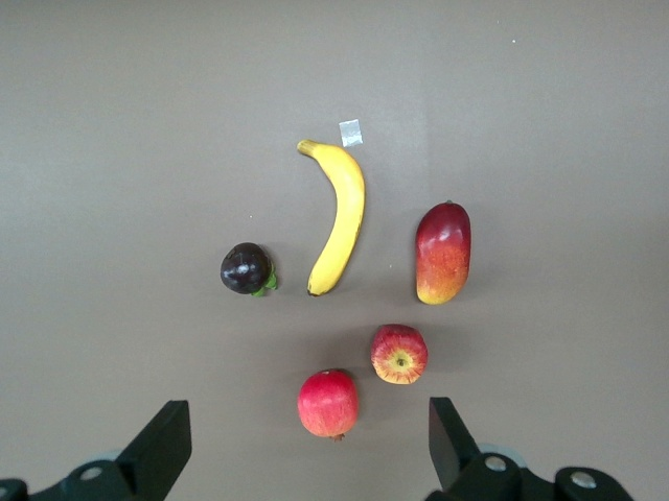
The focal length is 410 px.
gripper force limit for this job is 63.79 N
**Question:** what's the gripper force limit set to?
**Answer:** 63.79 N

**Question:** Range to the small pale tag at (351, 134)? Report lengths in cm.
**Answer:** 49.5 centimeters, roughly.

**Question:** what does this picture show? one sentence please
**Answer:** several pieces of fruit, including a banana, are spread out on a plain grey surface with two dark gripper fingers at the bottom edge.

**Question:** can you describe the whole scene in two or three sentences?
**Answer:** a plain grey surface holds a handful of fruits with plenty of empty space around them. there's a yellow banana near the middle, a red and orange mango to its right, a dark purple round fruit to its left, and two reddish fruits below. black gripper parts poke in from the bottom left and bottom right.

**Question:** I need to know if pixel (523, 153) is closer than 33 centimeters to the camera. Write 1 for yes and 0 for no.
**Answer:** 0

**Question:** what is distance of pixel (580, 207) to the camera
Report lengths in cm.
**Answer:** Approximately 48.5 centimeters.

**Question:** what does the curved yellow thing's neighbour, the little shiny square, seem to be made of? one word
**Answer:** tape

